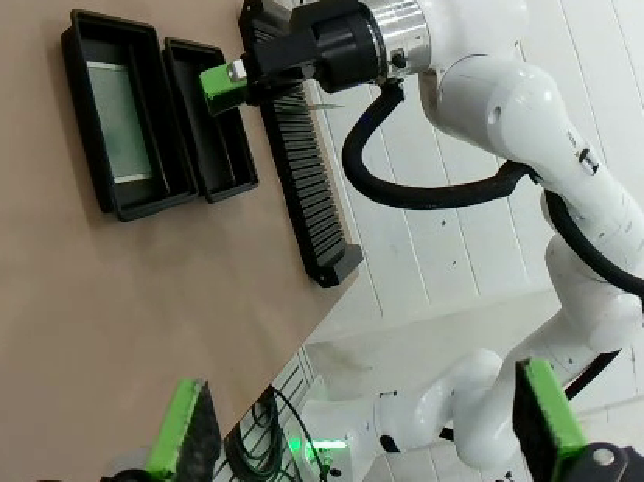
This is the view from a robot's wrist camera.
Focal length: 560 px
**Question:** Is it the spot at pixel (117,363) or the spot at pixel (308,322) that's farther from the camera?
**Answer:** The spot at pixel (308,322).

**Question:** Quick one: depth of the spot at pixel (2,443), in centimetres?
**Answer:** Approx. 30.9 centimetres.

**Question:** Estimate how far the spot at pixel (333,11) lies from the spot at pixel (117,363) in the physical scene. Report lengths in centimetres.
**Answer:** Approx. 36.4 centimetres.

**Question:** Which one's further back, the spot at pixel (640,447) or the spot at pixel (333,11)?
**Answer:** The spot at pixel (640,447).

**Question:** From the camera, how far is the spot at pixel (456,153), in centimetres?
**Answer:** Approx. 196.3 centimetres.

